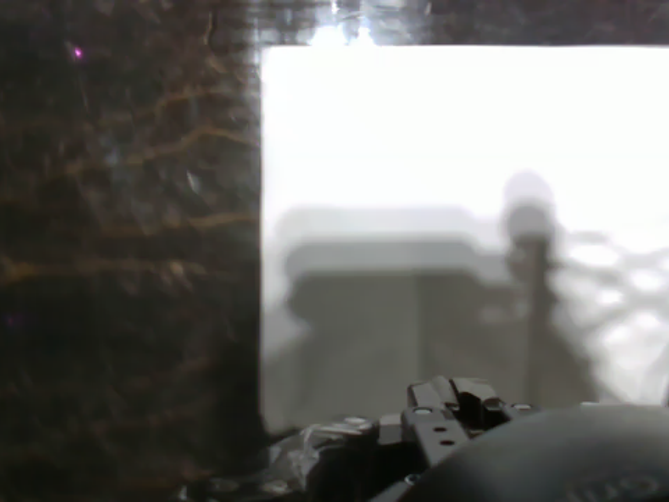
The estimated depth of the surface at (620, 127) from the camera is 13.1 in.
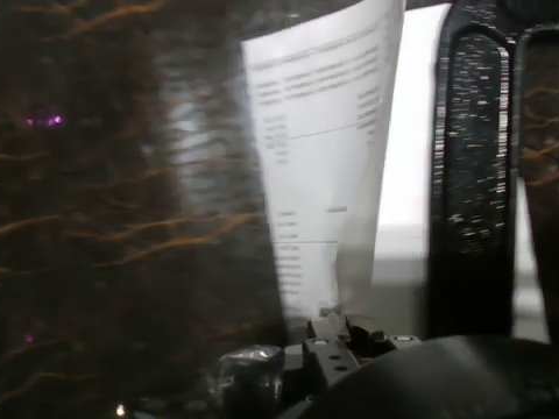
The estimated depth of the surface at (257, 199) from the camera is 12.9 in.
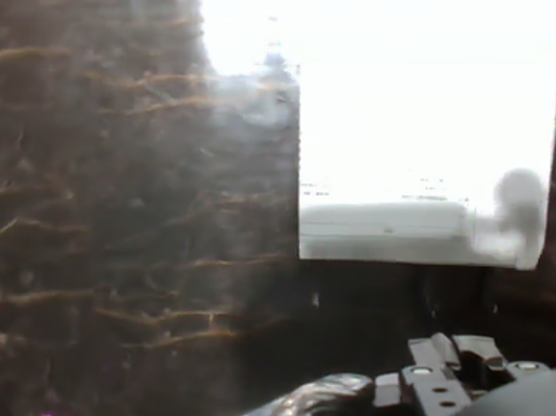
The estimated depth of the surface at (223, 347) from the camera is 17.1 in.
